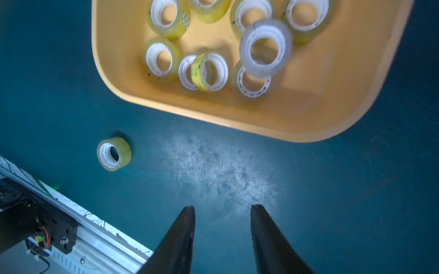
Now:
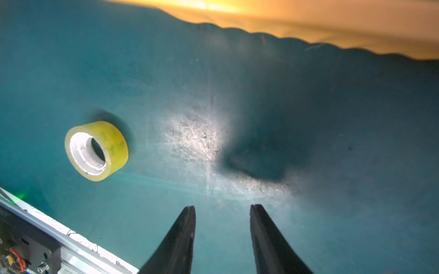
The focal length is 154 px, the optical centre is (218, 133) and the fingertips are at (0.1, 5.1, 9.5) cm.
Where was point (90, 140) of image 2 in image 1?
[110, 147]
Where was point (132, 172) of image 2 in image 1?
[132, 167]
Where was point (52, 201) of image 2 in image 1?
[78, 189]
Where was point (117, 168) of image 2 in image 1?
[124, 164]
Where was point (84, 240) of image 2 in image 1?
[96, 218]
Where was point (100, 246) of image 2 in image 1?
[107, 222]
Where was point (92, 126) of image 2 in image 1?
[113, 140]
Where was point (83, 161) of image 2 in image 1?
[105, 159]
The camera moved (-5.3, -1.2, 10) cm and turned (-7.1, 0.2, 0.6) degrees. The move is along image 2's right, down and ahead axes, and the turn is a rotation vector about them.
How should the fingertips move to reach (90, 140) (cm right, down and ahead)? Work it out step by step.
Match in image 1: (110, 147)
Lens distortion: small
Without the rotation = (110, 147) rotated by (7.1, -0.2, -0.6) degrees = (110, 129)
Shift in x = 110 − 90 = 20 px
Pixels from centre = 110 − 218 = -108 px
Depth = (focal length × move right − pixels from centre × move ahead) / shift = (154 × (-5.3) − (-108) × 10) / 20 = (-816.2 − (-1080)) / 20 = 263.8 / 20 = 13.2 cm
Right of the camera = (x − centre x) × depth / focal length = (90 − 218) × 13.2 / 154 = -11.0 cm
Down from the camera = (y − centre y) × depth / focal length = (140 − 133) × 13.2 / 154 = 0.6 cm
From the fingertips = (right, down, depth) − fingertips = (-11.0, 0.6, 13.2) − (0.1, 5.1, 9.5) = (-11.1, -4.5, 3.7) cm
Would the fingertips close on that exact spot? no
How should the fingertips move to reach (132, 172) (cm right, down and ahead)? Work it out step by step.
Match in image 1: (132, 167)
Lens distortion: small
Without the rotation = (132, 167) rotated by (7.1, -0.2, -0.6) degrees = (133, 148)
Shift in y = 148 − 172 = -24 px
Pixels from centre = 148 − 133 = 15 px
Depth = (focal length × move down − pixels from centre × move ahead) / shift = (154 × (-1.2) − 15 × 10) / (-24) = (-184.8 − 150) / (-24) = -334.8 / (-24) = 14.0 cm
Right of the camera = (x − centre x) × depth / focal length = (132 − 218) × 14.0 / 154 = -7.8 cm
Down from the camera = (y − centre y) × depth / focal length = (172 − 133) × 14.0 / 154 = 3.5 cm
From the fingertips = (right, down, depth) − fingertips = (-7.8, 3.5, 14.0) − (0.1, 5.1, 9.5) = (-7.9, -1.6, 4.5) cm
Would the fingertips close on that exact spot? no
